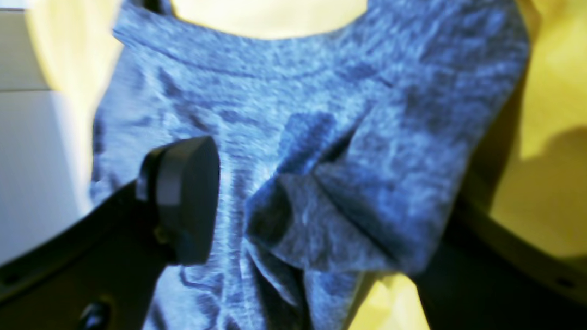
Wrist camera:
Operator: Checking: how far is point x=502, y=178 from my camera right now? Report lengths in centimetres. Roughly is fine. Reply in plain English.
Robot: Relative to the camera, point x=502, y=178 sits at a depth of 10 centimetres.
Operator: Guess how far point x=233, y=110 is from the lens. Report lengths in centimetres. Roughly is fine. Reply in plain English.
Robot: From where the picture was taken, point x=233, y=110 is about 19 centimetres away.
Operator: Straight-line distance, point x=68, y=148 to point x=233, y=110? Report lengths in centimetres. Roughly is fine. Reply in plain English.
Robot: The 3D distance between point x=68, y=148 and point x=233, y=110 comes to 43 centimetres.
Operator: How far would I have to move to get from point x=544, y=205 to point x=204, y=20 in a straight line? Report lengths in centimetres. Roughly is fine. Reply in plain English.
Robot: In the real scene, point x=544, y=205 and point x=204, y=20 are separated by 20 centimetres, point to point.
Operator: Point x=544, y=205 or point x=5, y=24, farther from camera? Reply in plain English.
Robot: Of point x=544, y=205 and point x=5, y=24, the one farther from the camera is point x=5, y=24.
Operator: What's the additional depth of point x=62, y=42 compared with point x=204, y=20? Report lengths in centimetres. Roughly is fine. Reply in plain English.
Robot: The additional distance from the camera to point x=62, y=42, beyond point x=204, y=20, is 20 centimetres.
Operator: How far is point x=62, y=42 to point x=502, y=178? Report lengths in centimetres. Roughly is fine. Reply in plain English.
Robot: The real-world distance between point x=62, y=42 and point x=502, y=178 is approximately 50 centimetres.
